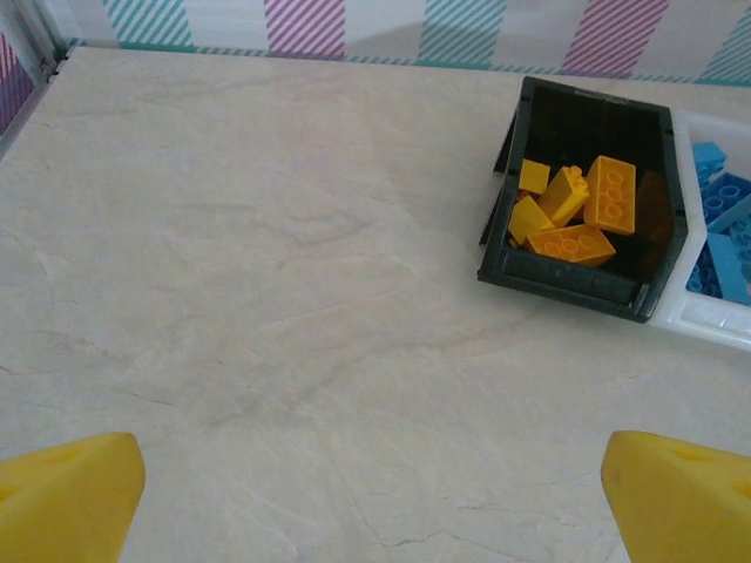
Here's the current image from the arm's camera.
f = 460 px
do i go right to grab the black bin located at x=563, y=287? (yes/no)

yes

Does the white bin located at x=704, y=323 appear on the left or right relative to the tool tip?

The side of the gripper that the white bin located at x=704, y=323 is on is the right.

Estimate how far from the lens the white bin located at x=704, y=323 is.

The distance between the lens and the white bin located at x=704, y=323 is 12.1 inches.

